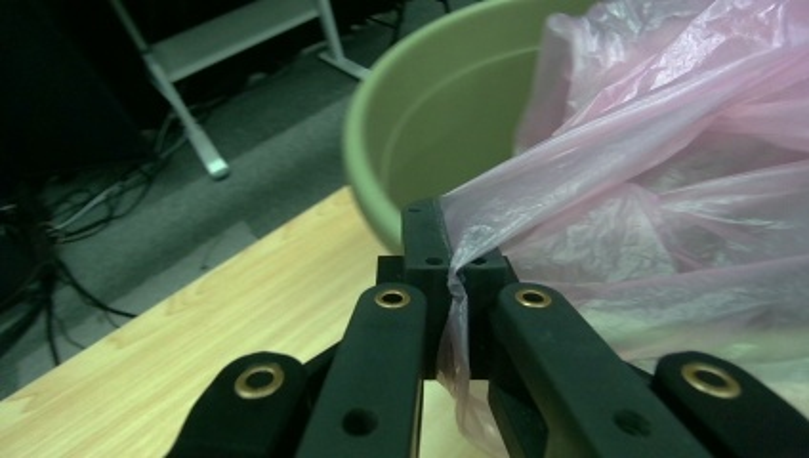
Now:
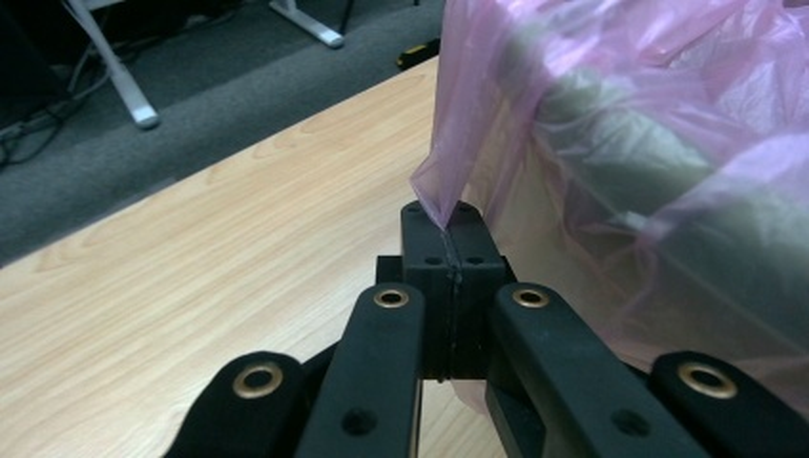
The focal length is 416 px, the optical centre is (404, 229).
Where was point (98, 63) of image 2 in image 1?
[177, 125]
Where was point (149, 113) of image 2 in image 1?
[221, 165]
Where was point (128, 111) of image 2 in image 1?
[204, 165]
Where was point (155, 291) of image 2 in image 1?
[251, 327]
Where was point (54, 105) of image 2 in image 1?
[144, 165]
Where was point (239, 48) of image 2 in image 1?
[295, 99]
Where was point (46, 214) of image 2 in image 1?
[142, 260]
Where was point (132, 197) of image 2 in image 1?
[210, 241]
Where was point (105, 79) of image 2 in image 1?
[184, 138]
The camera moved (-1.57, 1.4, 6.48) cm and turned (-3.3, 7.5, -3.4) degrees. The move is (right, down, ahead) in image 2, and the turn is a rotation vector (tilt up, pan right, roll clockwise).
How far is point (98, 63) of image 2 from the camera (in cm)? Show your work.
Match in image 1: (177, 125)
Lens distortion: small
Corrected for the turn = (177, 125) rotated by (3.3, -7.5, 3.4) degrees = (104, 72)
Parallax in y = 72 − 63 = 9 px, too small to triangulate
Estimated depth ≈ 154.6 cm
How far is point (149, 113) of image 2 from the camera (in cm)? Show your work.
Match in image 1: (221, 165)
Lens distortion: small
Corrected for the turn = (221, 165) rotated by (3.3, -7.5, 3.4) degrees = (154, 121)
Parallax in y = 121 − 113 = 8 px, too small to triangulate
Estimated depth ≈ 138.5 cm
